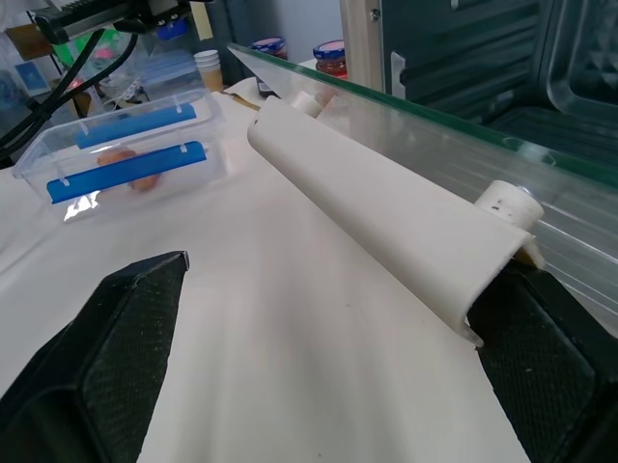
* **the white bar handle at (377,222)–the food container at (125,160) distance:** 32.5 cm
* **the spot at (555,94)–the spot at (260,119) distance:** 29.3 cm
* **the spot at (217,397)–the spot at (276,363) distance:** 3.6 cm
